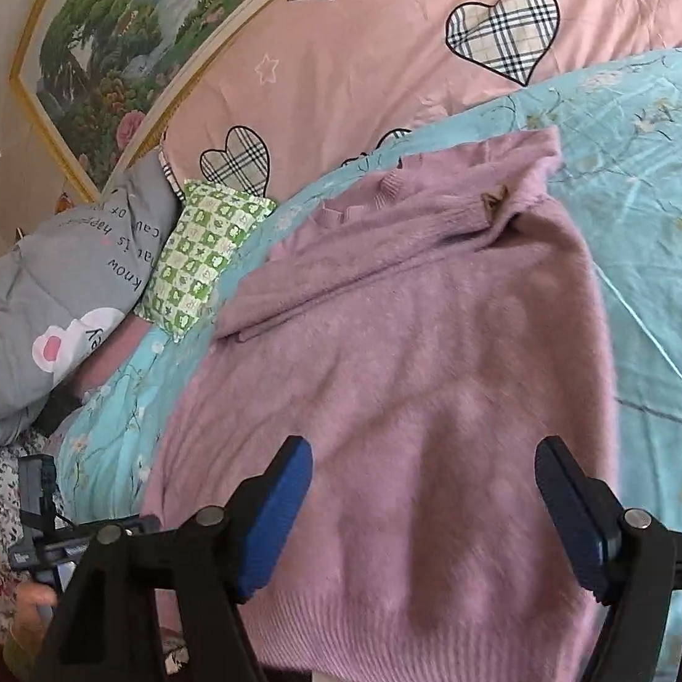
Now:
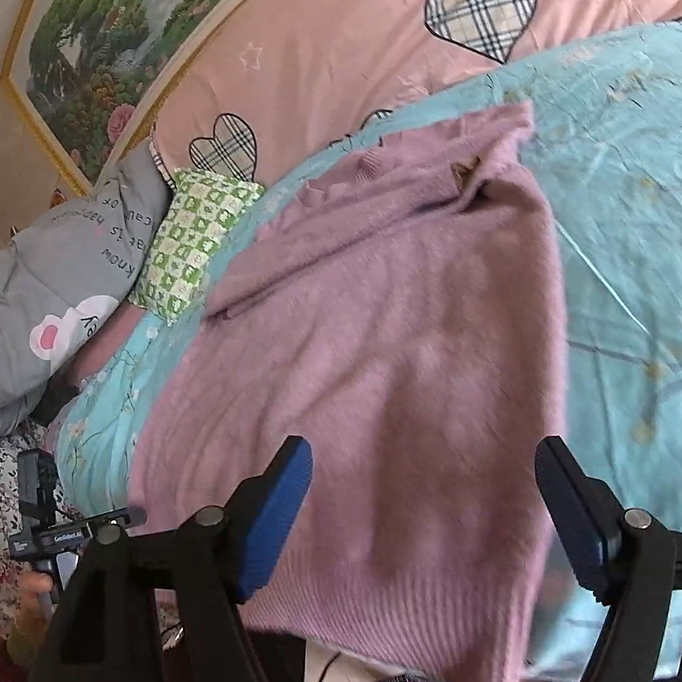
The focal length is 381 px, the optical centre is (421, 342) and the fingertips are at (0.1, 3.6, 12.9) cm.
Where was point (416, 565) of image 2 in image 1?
[458, 620]
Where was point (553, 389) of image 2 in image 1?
[605, 450]
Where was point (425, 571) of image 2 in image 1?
[469, 626]
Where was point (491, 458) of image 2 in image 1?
[542, 520]
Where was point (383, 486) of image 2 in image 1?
[422, 539]
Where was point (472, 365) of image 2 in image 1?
[518, 420]
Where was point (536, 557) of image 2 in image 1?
[585, 615]
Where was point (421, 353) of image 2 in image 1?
[459, 401]
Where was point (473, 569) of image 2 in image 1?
[521, 626]
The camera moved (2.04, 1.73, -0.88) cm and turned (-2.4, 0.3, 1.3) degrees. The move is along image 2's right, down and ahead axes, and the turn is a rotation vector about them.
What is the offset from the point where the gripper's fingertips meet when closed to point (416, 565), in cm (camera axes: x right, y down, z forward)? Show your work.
Match in image 1: (458, 620)
Lens distortion: too large to triangulate
Depth by eye ≈ 14.4 cm
Right of the camera ≈ -0.3 cm
Down from the camera ≈ 9.6 cm
From the fingertips = (right, down, depth) − fingertips = (-0.3, 9.6, 14.4) − (0.1, 3.6, 12.9) = (-0.4, 6.0, 1.5) cm
If I closed now, would that point be between the fingertips? no
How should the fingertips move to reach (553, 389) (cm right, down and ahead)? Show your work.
Match in image 1: (605, 450)
Lens distortion: too large to triangulate
Depth by eye ≈ 14.5 cm
Right of the camera ≈ 5.3 cm
Down from the camera ≈ 1.9 cm
From the fingertips = (right, down, depth) − fingertips = (5.3, 1.9, 14.5) − (0.1, 3.6, 12.9) = (5.2, -1.7, 1.6) cm
If I closed now, would that point be between the fingertips? no
